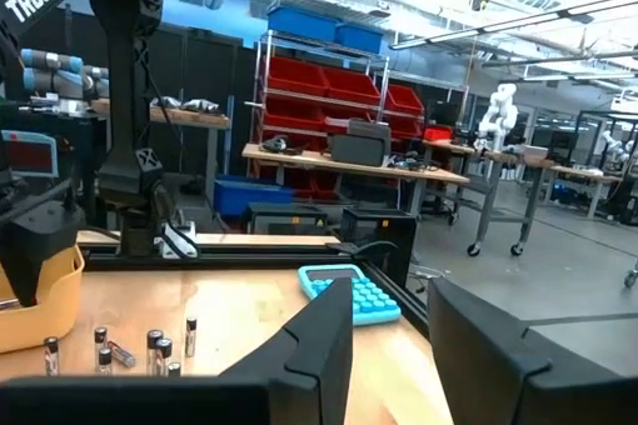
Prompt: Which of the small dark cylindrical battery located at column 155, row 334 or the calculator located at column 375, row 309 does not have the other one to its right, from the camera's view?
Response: the calculator

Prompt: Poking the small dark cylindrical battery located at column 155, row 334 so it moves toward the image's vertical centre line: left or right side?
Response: left

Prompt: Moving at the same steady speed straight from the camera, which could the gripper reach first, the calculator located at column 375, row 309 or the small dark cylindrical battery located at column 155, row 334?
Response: the small dark cylindrical battery

